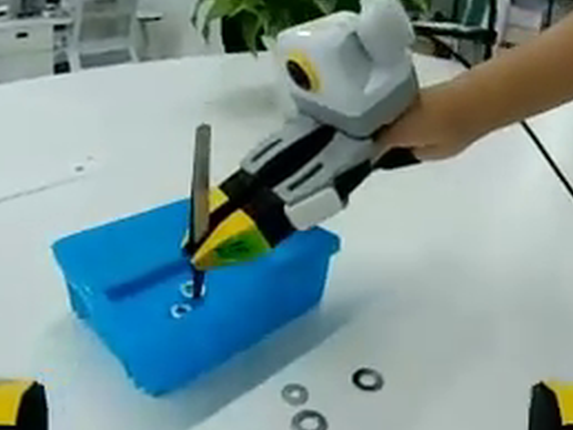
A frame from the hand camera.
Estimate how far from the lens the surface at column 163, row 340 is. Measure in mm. 232 mm
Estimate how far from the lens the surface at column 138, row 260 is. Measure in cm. 34.3 cm
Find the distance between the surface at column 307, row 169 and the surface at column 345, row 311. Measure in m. 0.116 m
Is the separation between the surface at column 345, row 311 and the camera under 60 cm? yep
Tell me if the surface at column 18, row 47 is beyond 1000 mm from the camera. yep
